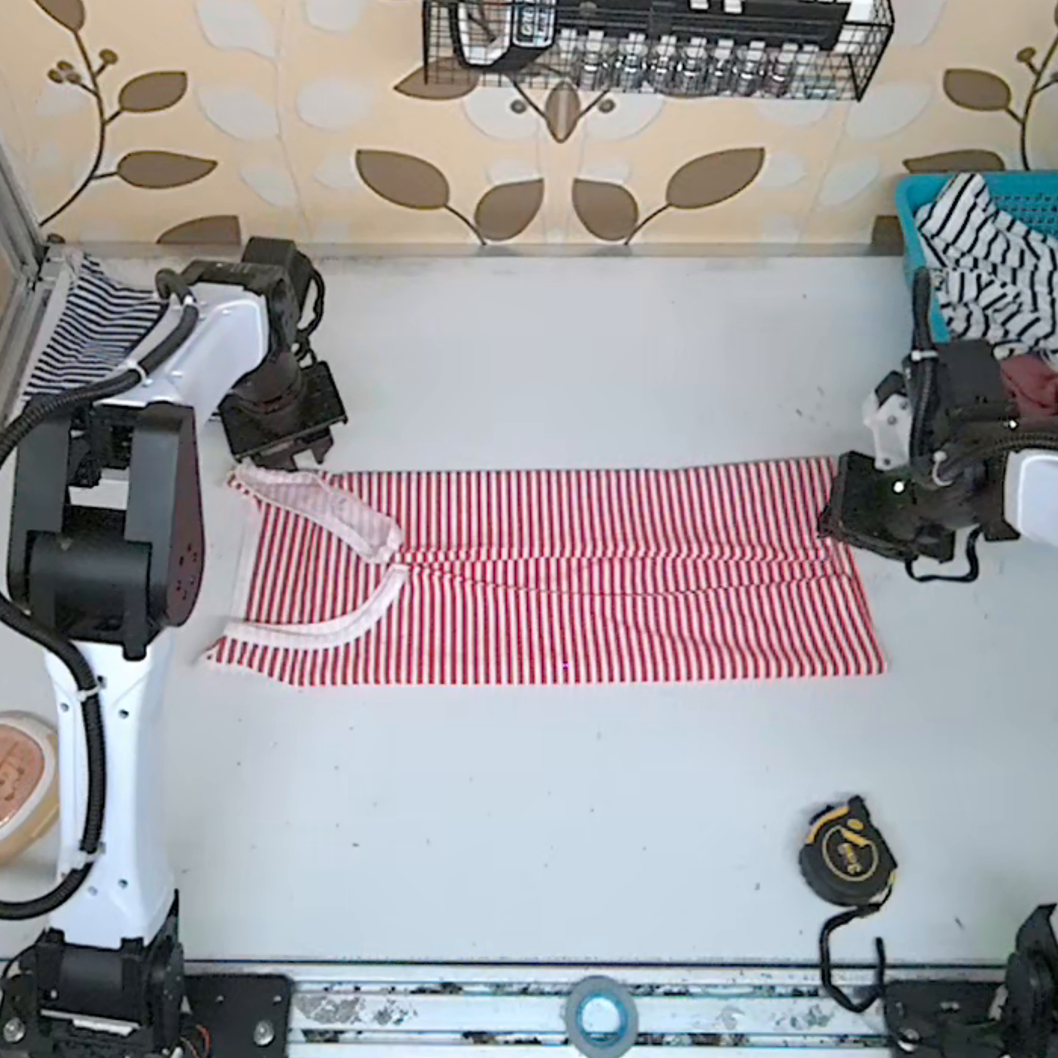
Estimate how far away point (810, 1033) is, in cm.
76.4
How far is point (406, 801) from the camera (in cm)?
86.0
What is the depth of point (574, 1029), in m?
0.760
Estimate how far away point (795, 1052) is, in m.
0.757
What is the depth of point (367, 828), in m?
0.853
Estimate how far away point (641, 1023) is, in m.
0.763
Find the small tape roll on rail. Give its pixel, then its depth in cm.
(603, 1017), 76.5 cm
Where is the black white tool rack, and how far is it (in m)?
(648, 18), 0.857 m
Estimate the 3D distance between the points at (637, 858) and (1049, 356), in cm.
62.2
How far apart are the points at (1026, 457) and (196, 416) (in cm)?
50.0
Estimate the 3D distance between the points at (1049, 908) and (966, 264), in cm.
65.3
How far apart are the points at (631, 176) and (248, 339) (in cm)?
55.5
